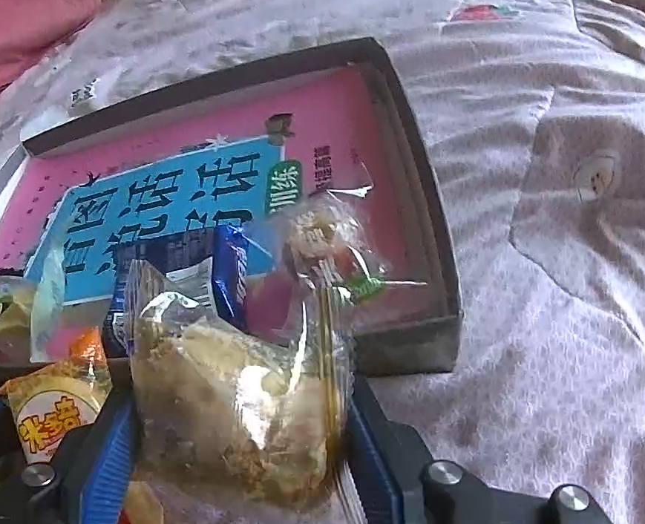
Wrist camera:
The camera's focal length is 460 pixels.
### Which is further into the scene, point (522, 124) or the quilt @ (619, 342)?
point (522, 124)

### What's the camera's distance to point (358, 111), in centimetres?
26.2 cm

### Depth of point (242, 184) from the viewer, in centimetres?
24.7 cm

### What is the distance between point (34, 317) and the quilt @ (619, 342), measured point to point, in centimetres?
23.3 cm

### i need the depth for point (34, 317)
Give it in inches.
6.4 in

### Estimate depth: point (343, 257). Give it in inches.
6.0 in

